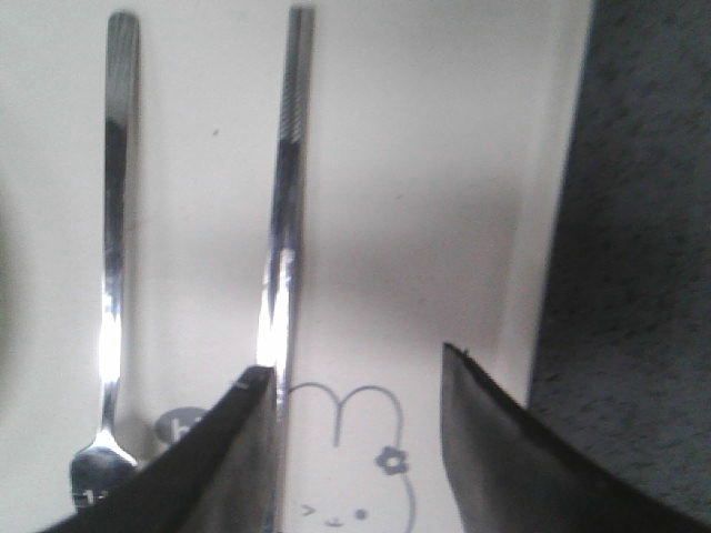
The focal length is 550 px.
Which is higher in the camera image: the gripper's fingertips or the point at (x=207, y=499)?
The gripper's fingertips.

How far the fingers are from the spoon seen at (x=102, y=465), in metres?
0.119 m.

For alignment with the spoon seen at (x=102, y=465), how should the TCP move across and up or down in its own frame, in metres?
Left 0.088 m; down 0.062 m.

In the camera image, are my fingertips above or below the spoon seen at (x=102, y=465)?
Above.

